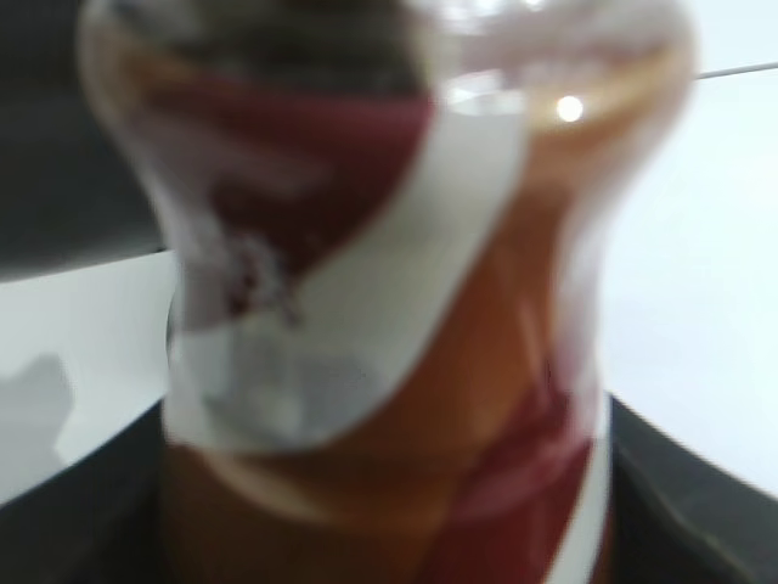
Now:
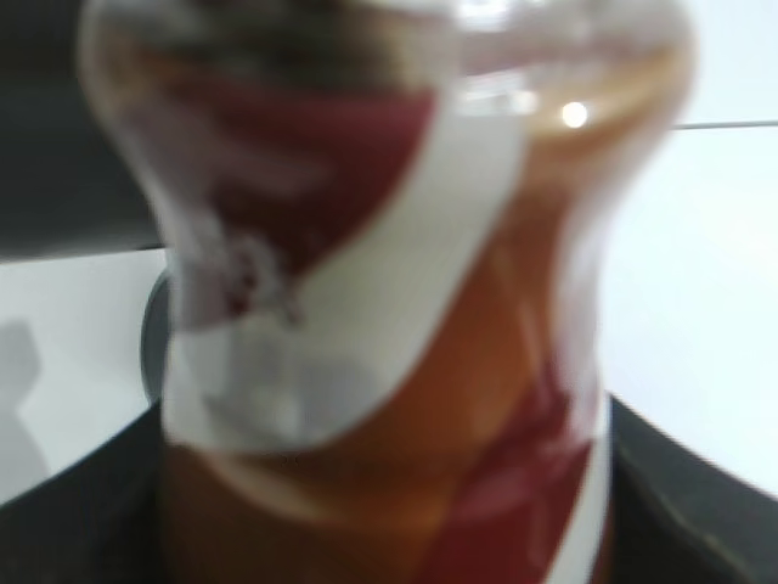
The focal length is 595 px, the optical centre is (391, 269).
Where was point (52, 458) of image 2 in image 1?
hidden
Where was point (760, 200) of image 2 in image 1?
out of view
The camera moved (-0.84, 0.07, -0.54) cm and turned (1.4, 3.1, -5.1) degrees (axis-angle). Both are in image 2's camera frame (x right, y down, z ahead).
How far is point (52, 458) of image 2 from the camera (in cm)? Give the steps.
In image 1: hidden, so can't triangulate
Depth ~ 18.5 cm
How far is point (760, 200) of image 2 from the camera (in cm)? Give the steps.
In image 1: out of view, so can't triangulate
Depth ~ 30.8 cm
